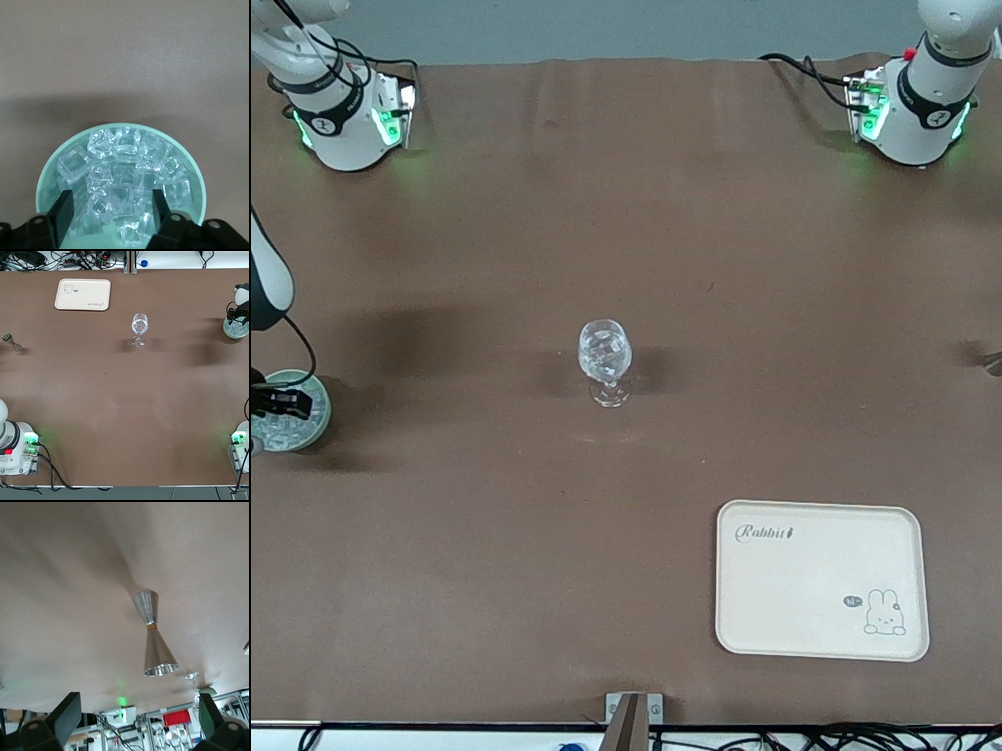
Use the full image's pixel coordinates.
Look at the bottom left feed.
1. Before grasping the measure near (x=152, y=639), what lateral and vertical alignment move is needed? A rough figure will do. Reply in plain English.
Approximately 1 centimeter to the right and 4 centimeters up.
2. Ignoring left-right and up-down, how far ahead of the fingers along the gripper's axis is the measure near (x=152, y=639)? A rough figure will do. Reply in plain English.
Something like 11 centimeters.
